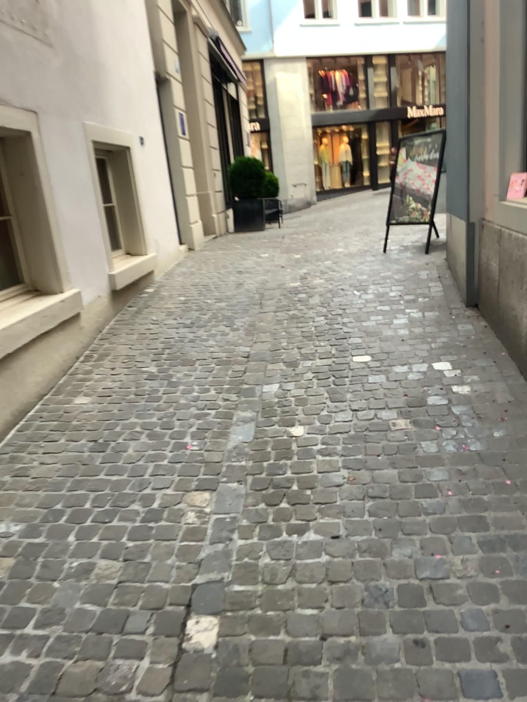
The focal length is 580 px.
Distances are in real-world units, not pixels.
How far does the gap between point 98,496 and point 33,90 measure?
8.88ft

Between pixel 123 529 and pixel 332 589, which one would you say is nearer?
pixel 332 589

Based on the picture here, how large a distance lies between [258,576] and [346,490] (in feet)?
1.79

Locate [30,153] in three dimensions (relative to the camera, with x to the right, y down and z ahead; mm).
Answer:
(-1506, -1232, 3760)

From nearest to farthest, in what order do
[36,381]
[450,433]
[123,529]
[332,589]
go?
[332,589] → [123,529] → [450,433] → [36,381]

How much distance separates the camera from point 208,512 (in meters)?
2.29

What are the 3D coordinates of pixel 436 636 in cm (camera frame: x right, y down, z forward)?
(49, 82, 162)

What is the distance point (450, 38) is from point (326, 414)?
300 centimetres

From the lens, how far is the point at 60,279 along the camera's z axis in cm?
390

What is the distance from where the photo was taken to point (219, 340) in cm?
410

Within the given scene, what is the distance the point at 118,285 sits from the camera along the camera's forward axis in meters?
4.94

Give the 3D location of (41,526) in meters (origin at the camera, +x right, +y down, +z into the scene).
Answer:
(-0.87, 0.72, 2.28)

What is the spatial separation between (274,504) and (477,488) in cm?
78

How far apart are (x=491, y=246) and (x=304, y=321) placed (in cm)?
138

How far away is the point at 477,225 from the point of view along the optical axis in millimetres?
3889

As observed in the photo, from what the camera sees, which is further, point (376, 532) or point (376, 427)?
point (376, 427)

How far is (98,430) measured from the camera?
2975 millimetres

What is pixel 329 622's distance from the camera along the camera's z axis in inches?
67.8

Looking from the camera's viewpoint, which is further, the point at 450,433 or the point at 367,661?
the point at 450,433

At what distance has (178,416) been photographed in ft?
10.0

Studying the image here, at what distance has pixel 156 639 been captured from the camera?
68.7 inches

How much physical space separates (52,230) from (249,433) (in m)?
2.07

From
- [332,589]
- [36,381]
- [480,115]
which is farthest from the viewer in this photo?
[480,115]
